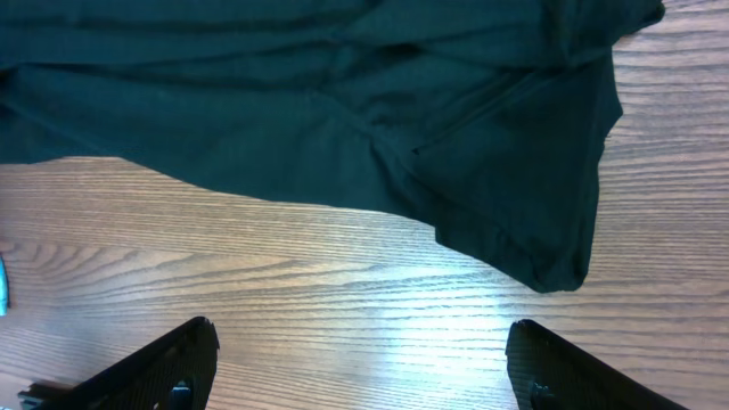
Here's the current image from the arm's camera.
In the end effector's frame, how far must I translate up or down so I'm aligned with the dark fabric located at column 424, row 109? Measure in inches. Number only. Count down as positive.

-1.0

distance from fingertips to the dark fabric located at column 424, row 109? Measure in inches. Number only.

7.5

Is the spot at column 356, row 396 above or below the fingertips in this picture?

below

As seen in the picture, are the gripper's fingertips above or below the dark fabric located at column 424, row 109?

below

